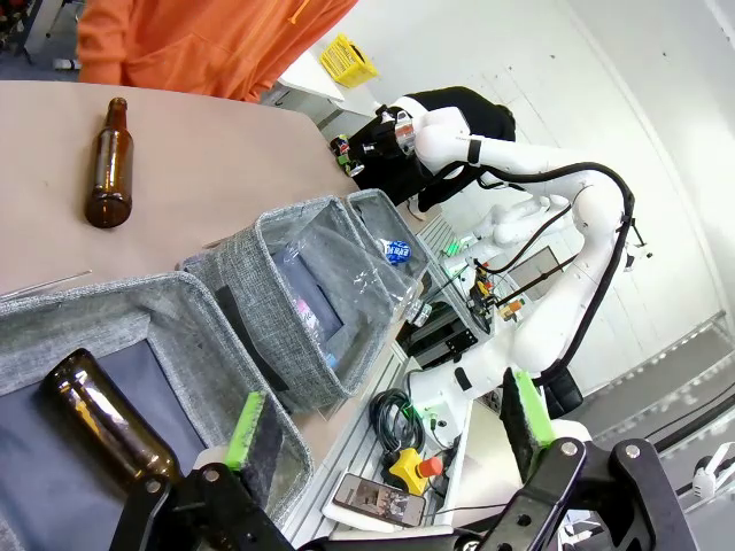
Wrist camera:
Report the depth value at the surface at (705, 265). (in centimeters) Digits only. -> 261.0
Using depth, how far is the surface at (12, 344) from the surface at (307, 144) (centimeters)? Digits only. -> 86.3
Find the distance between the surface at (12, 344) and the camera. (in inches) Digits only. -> 8.9
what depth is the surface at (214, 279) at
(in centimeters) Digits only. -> 41.8
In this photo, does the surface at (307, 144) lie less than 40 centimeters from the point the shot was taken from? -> no
